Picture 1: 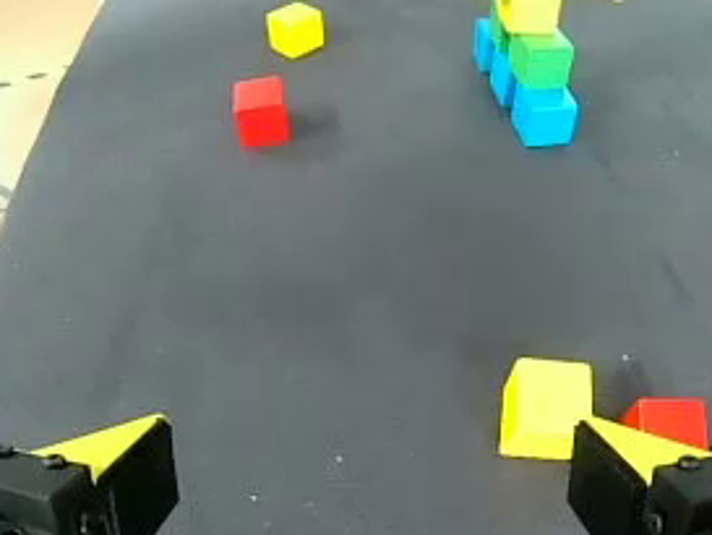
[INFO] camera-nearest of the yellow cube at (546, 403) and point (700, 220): the yellow cube at (546, 403)
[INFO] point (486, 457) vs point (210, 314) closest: point (486, 457)
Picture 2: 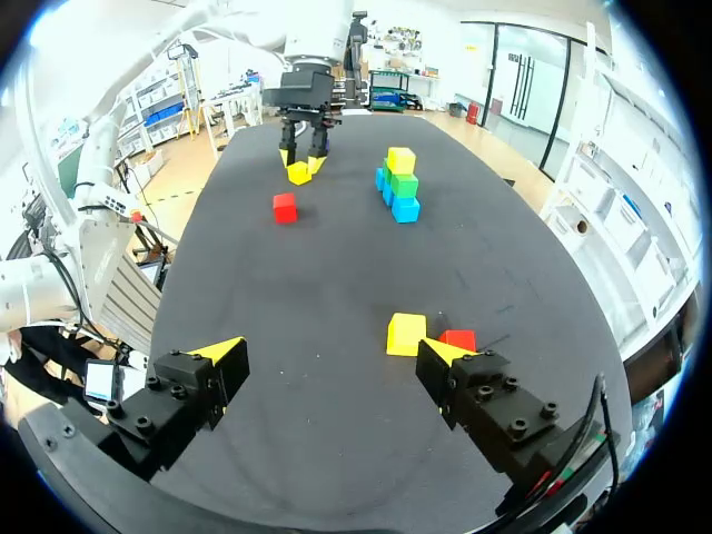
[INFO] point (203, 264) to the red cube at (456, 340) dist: 0.313 m
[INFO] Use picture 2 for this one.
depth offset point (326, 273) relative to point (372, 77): -2.776 m
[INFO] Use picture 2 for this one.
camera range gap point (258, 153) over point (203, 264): 0.224 m
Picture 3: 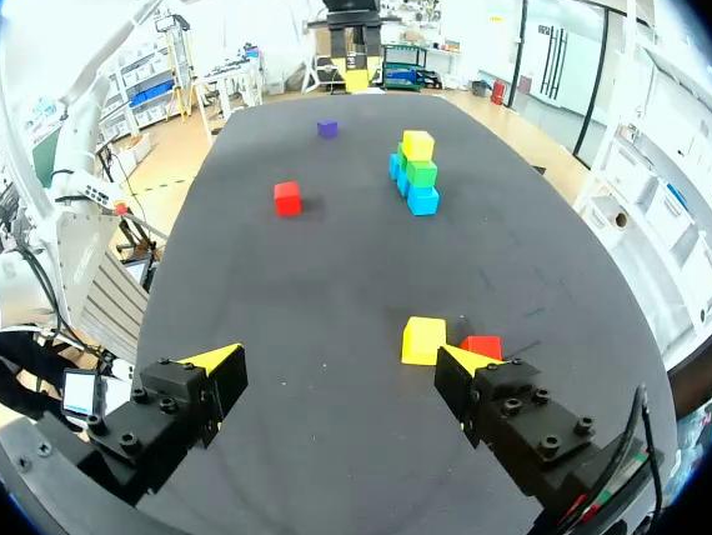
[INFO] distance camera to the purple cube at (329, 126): 0.462 m
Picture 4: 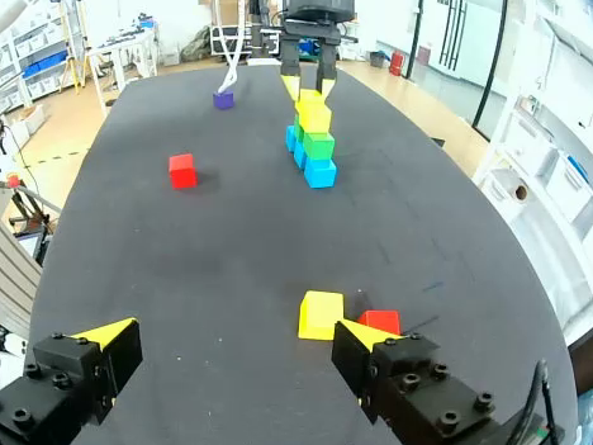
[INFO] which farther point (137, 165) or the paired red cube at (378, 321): point (137, 165)
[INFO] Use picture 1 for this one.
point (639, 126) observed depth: 0.329 m
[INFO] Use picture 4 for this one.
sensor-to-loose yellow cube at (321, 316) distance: 0.194 m
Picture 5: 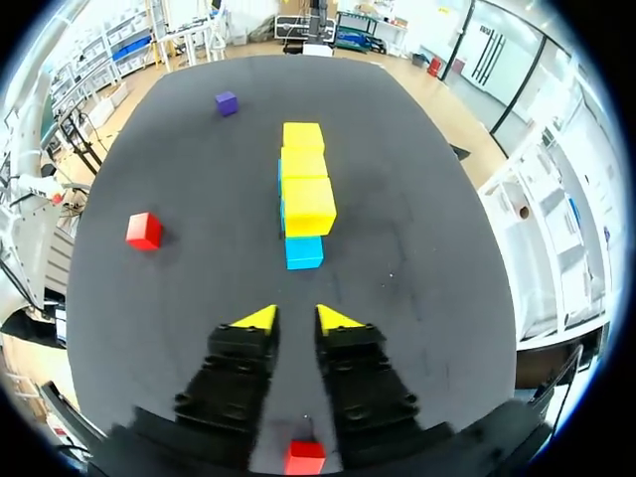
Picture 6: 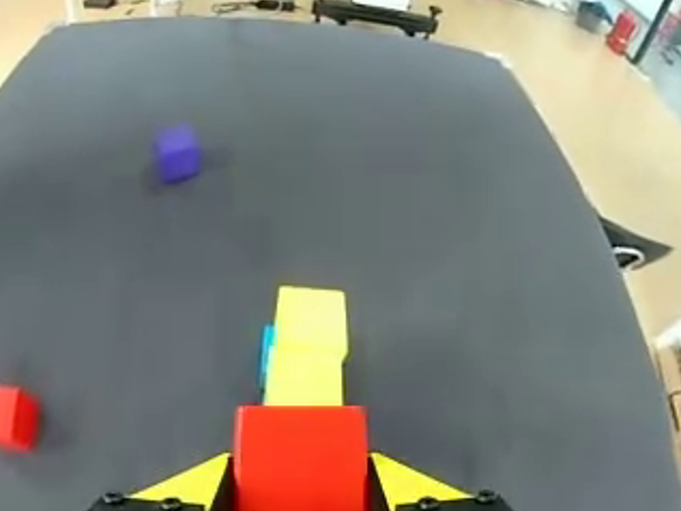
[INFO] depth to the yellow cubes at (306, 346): 0.191 m
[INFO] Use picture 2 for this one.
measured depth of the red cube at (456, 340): 0.182 m
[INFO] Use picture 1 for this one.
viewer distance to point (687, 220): 0.277 m
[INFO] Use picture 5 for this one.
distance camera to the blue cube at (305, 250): 0.176 m
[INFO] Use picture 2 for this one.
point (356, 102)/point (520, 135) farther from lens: point (520, 135)
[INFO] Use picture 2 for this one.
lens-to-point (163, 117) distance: 2.646 m
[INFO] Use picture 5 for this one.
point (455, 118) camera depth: 1.924 m
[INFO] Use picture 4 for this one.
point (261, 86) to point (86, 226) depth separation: 0.331 m
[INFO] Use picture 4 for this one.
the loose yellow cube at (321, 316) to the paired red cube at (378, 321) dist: 0.047 m
